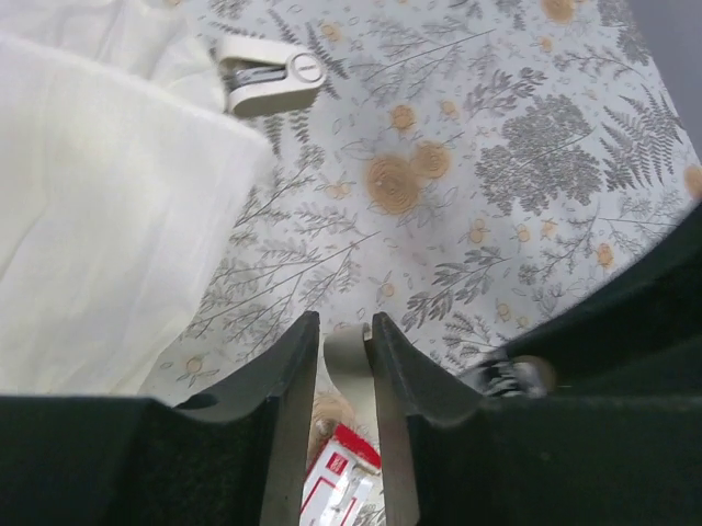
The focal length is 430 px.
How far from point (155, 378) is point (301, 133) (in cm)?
17.9

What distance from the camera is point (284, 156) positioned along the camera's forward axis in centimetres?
28.2

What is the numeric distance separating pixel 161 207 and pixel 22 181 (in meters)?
0.06

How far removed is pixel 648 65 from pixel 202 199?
0.49 metres

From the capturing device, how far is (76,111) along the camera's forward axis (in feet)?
0.66

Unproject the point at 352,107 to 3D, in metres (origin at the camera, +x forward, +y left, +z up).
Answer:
(0.308, 0.001, 0.116)

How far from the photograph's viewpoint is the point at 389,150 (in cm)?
31.3

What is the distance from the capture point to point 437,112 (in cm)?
33.6

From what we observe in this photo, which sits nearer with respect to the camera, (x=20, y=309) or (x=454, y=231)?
(x=20, y=309)

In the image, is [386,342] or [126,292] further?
[126,292]

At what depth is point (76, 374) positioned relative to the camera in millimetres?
183

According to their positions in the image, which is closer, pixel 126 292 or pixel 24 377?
pixel 24 377

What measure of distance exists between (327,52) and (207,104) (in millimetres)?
111

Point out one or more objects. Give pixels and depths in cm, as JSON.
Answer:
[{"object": "stapler", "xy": [272, 79], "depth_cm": 26.4}, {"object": "red box", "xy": [343, 472], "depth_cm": 24.4}]

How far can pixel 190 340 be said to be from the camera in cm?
24.3

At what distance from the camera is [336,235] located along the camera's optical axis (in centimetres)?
28.6

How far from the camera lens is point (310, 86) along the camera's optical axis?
10.55 inches

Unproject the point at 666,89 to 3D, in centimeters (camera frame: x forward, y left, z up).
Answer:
(45.7, -33.9, 19.5)
